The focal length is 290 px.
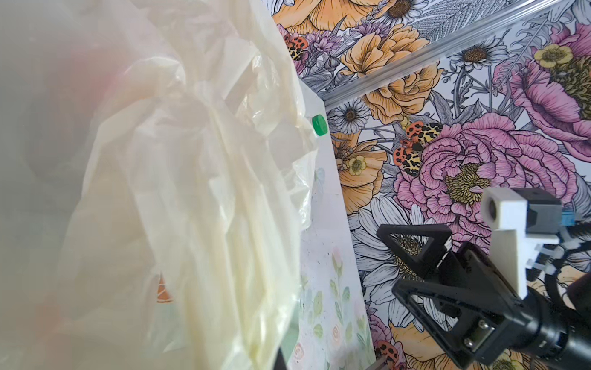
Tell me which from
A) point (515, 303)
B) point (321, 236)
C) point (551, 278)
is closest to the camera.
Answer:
point (515, 303)

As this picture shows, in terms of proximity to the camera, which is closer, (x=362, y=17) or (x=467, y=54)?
(x=362, y=17)

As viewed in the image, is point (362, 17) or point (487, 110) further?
point (487, 110)

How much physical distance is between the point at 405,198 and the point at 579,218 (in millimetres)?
330

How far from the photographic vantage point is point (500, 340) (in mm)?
283

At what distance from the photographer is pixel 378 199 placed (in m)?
0.93

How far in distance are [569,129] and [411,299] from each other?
27.76 inches

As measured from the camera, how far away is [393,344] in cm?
84.9

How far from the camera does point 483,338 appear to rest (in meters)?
0.28

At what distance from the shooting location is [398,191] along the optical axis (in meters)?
0.90

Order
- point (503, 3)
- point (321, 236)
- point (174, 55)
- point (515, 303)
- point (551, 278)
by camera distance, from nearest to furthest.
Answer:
point (174, 55)
point (515, 303)
point (551, 278)
point (321, 236)
point (503, 3)

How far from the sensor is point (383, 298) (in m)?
0.88

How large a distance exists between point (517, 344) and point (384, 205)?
0.61 meters

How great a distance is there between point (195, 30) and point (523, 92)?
90.7 centimetres

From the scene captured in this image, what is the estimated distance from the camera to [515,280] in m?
0.30

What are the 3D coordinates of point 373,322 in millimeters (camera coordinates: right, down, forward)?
(204, 350, 880)

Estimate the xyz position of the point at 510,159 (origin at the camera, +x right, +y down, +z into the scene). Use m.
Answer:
(0.512, -0.065, 0.787)

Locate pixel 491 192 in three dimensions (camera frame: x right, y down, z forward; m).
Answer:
(0.185, 0.004, 0.313)

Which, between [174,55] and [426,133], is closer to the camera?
[174,55]

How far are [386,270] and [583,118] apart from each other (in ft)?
1.80

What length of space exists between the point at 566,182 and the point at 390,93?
45.1 cm

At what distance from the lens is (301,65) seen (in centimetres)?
86.5

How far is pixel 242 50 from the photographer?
142mm
